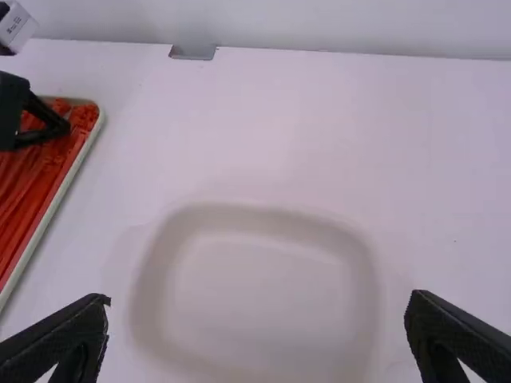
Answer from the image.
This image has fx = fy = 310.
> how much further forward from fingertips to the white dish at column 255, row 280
The white dish at column 255, row 280: 14.2 centimeters.
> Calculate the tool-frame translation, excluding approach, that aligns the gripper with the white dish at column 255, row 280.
It's 0.2 centimeters left and 11.2 centimeters down in the gripper's frame.
